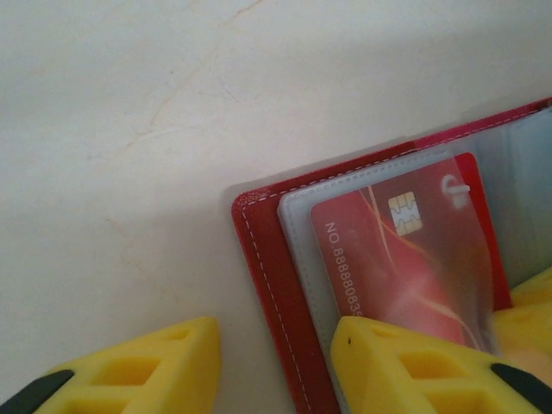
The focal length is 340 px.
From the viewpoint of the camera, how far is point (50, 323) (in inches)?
3.20

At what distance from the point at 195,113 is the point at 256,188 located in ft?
0.082

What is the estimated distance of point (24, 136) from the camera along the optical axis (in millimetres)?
80

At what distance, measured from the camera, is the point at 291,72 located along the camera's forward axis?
0.092 m

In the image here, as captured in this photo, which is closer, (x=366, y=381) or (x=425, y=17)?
(x=366, y=381)

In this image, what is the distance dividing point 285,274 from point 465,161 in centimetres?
6.1

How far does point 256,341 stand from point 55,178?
0.065m

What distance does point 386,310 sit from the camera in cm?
8.9

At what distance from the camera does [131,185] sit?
0.277 feet

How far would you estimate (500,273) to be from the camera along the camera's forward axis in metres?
0.099

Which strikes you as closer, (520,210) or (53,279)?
(53,279)

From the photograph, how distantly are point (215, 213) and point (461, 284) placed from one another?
7.1cm

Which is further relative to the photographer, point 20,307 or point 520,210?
point 520,210

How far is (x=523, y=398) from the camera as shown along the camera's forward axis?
5.3 cm

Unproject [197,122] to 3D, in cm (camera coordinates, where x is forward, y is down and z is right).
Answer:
(8.7, -2.2, -2.0)

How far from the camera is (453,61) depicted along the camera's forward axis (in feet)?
0.331

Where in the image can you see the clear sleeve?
(302, 216)

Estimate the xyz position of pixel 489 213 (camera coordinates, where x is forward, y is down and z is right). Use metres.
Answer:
(0.098, 0.002, 0.062)
